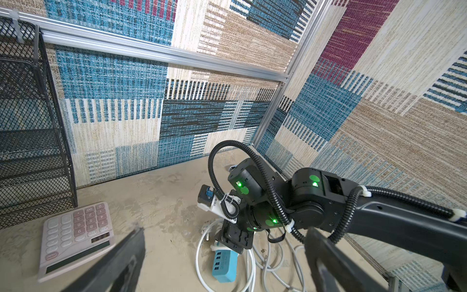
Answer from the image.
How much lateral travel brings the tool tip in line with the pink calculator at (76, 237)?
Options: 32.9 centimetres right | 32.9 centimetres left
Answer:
32.9 centimetres left
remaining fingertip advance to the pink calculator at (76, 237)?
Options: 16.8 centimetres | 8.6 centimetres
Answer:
16.8 centimetres
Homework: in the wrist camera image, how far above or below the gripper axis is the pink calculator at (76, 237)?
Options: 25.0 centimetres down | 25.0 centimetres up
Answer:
25.0 centimetres down
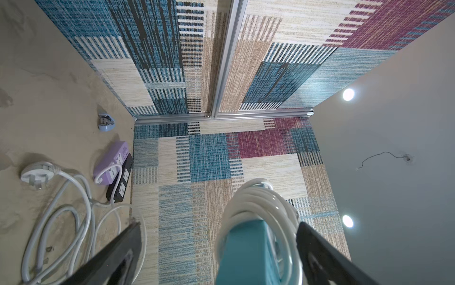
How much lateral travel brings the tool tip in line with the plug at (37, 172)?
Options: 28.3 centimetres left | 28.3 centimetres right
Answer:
28.3 centimetres left
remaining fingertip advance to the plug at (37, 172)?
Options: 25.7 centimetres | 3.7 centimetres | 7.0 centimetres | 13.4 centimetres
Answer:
13.4 centimetres
